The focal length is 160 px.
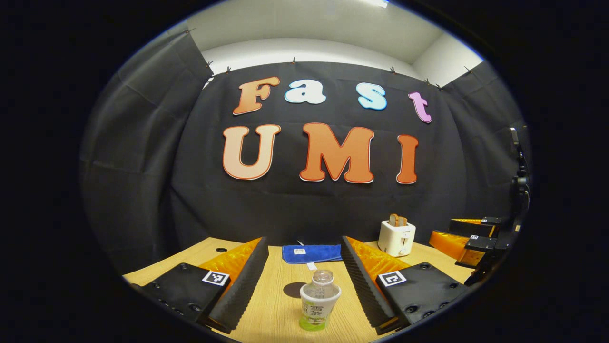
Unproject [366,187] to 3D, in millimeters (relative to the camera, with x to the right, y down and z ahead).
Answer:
(299, 72, 690)

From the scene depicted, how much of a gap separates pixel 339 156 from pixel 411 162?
0.425 meters

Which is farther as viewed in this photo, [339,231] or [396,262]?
[339,231]

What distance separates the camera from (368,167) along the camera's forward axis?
2.267 feet

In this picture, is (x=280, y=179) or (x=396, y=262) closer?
(x=396, y=262)

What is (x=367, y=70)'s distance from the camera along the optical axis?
32.18 inches

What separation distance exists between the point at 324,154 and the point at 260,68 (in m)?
0.913

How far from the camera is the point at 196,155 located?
2.238 ft

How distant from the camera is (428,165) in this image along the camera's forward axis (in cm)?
67.5

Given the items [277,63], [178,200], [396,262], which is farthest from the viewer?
[277,63]

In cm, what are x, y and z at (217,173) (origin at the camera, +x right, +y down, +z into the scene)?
(-43.0, -0.6, 66.6)

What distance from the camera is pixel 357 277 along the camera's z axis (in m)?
0.080

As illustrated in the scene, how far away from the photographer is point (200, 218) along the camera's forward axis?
2.126ft

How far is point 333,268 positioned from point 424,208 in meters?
0.637

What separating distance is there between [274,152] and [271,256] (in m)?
0.532

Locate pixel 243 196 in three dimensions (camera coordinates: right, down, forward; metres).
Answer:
(-0.283, 0.119, 0.661)

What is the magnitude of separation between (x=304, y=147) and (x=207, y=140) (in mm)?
543

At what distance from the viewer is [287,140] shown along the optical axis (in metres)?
0.694

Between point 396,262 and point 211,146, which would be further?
point 211,146

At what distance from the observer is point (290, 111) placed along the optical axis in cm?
74.2

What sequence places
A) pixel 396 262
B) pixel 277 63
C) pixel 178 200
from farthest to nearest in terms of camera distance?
pixel 277 63
pixel 178 200
pixel 396 262

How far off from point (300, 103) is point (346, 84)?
362mm

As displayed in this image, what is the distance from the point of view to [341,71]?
82.6 cm
